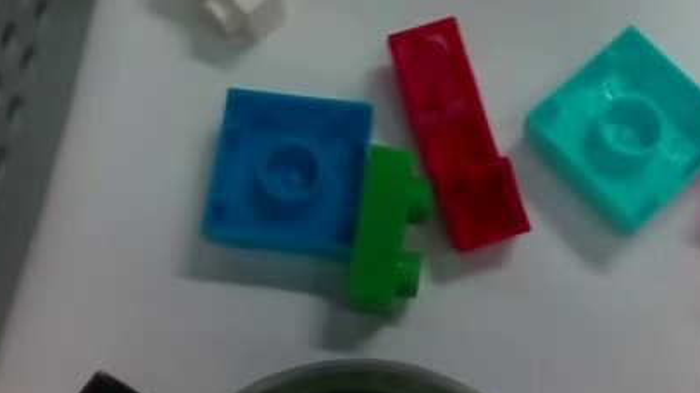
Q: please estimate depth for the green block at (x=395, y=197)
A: 20.9 centimeters
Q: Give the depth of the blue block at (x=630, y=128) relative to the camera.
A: 21.8 centimeters
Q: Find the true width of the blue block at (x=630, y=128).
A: 3.3 centimeters
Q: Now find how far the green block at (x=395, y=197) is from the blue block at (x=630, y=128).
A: 5.1 centimeters
